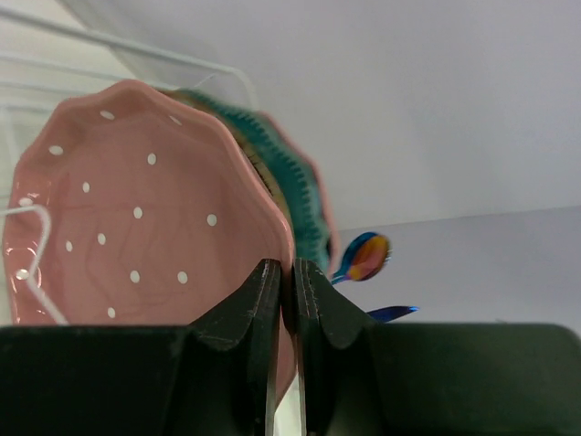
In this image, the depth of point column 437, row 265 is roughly 502 millimetres.
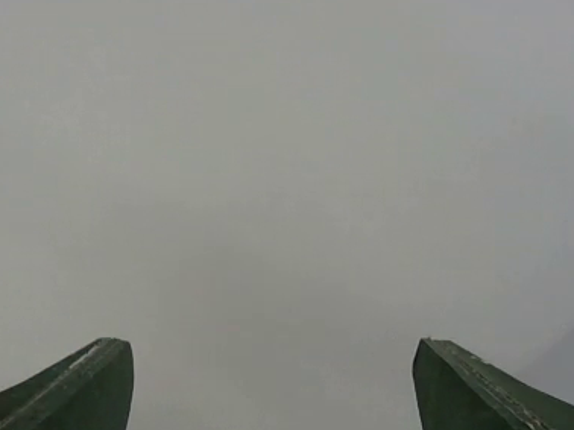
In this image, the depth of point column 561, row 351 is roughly 553 millimetres.
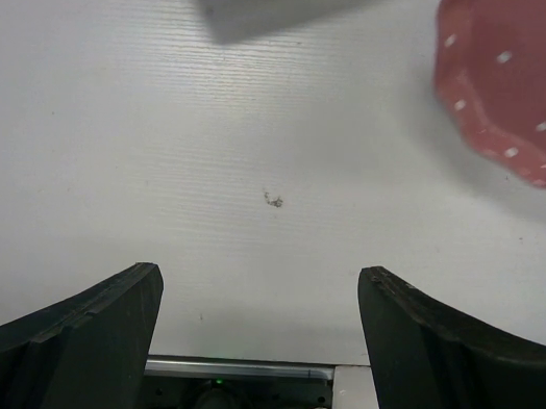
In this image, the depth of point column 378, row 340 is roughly 121 millimetres.
